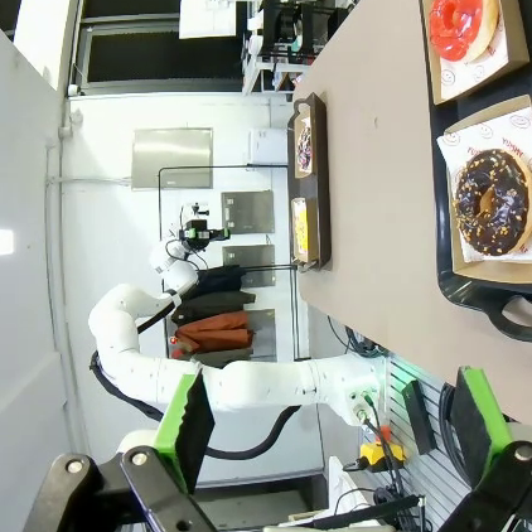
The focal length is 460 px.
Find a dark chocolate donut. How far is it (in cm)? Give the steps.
Pixel: (492, 230)
Edges: (489, 255), (494, 149)
Span in pixels = √((494 − 489)² + (255 − 149)²) = 106 px
Physical span ≈ 9.3 cm
Depth = focal length × physical span / span in pixels = 460 × 9.3 / 106 = 40.4 cm
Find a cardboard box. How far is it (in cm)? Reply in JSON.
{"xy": [506, 271], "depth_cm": 37.9}
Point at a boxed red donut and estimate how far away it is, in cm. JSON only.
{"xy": [469, 0], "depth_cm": 36.7}
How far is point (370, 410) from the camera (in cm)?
104.5
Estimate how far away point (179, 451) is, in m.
0.109
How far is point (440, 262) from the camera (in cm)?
48.5
